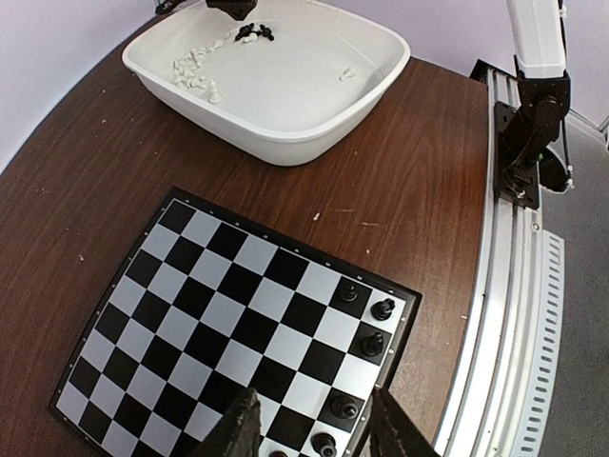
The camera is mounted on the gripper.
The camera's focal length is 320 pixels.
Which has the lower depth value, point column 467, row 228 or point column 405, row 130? point column 467, row 228
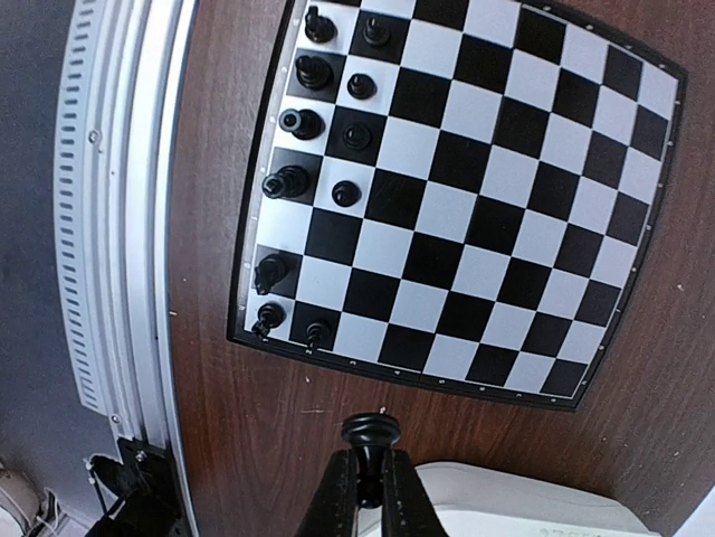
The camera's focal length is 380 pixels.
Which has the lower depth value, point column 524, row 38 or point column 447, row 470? point column 524, row 38
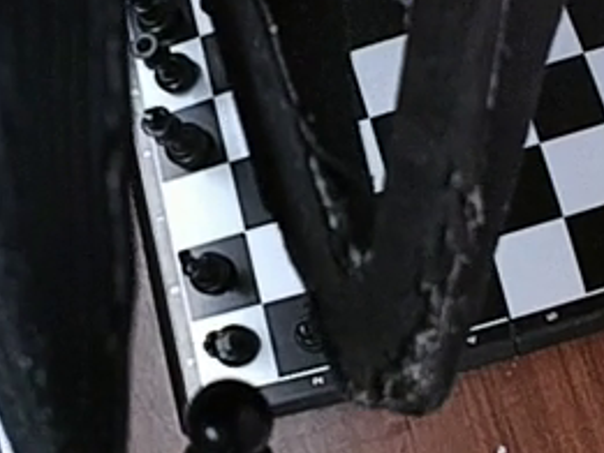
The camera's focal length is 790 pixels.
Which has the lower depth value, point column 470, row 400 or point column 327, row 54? point column 327, row 54
